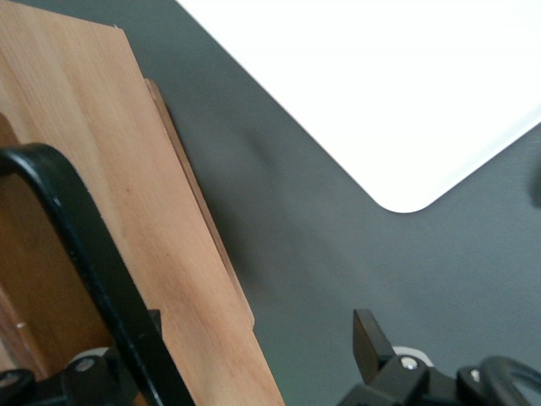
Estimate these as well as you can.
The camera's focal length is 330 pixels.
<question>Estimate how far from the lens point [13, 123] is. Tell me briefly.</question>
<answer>Depth: 12.5 centimeters.</answer>
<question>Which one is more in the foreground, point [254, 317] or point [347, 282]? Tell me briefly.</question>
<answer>Point [347, 282] is the nearer one.</answer>
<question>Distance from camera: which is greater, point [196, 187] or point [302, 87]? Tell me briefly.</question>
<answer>That's point [196, 187].</answer>
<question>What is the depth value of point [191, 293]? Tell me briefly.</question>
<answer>Roughly 18.5 centimeters.</answer>
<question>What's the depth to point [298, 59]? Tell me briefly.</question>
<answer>Roughly 31.7 centimeters.</answer>
